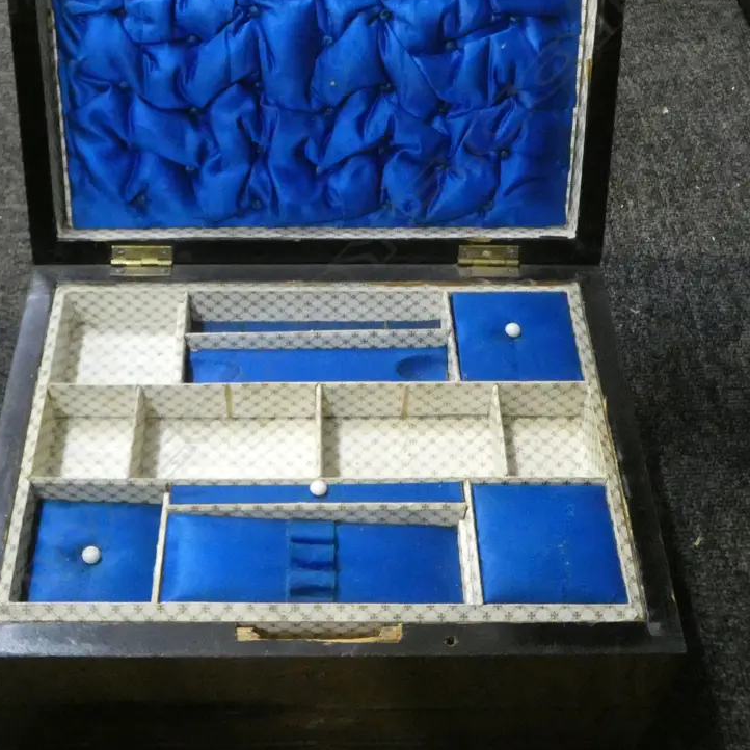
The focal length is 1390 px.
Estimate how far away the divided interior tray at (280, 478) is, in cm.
66.5
